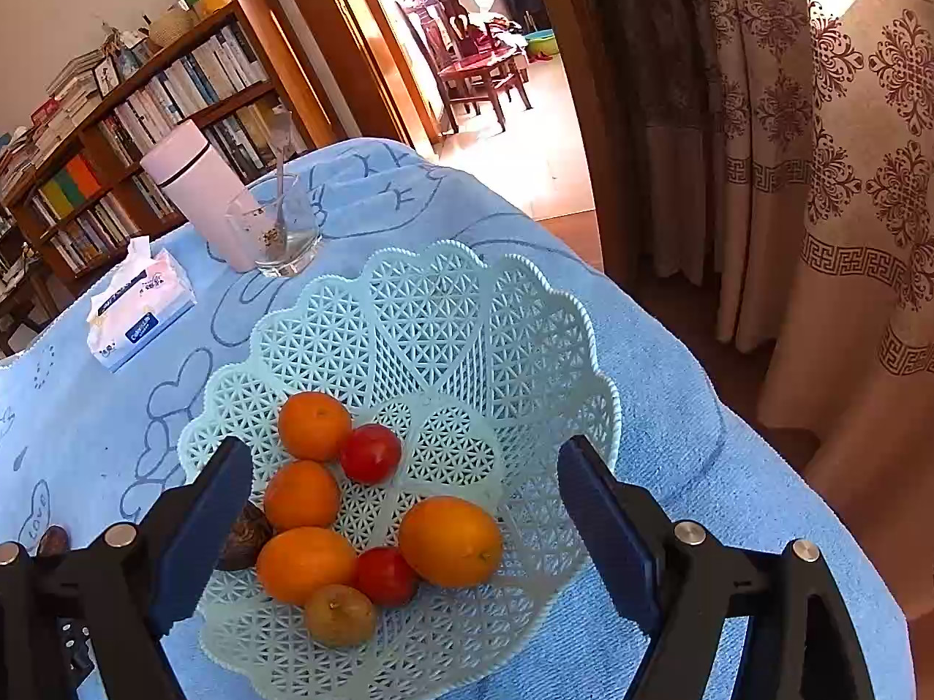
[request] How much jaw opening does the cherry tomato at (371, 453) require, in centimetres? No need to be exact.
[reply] 3cm
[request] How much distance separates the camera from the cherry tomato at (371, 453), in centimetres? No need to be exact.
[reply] 20cm
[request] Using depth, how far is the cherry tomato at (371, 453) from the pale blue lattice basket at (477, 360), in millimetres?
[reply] 70mm
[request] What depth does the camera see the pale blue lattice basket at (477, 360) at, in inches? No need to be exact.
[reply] 9in
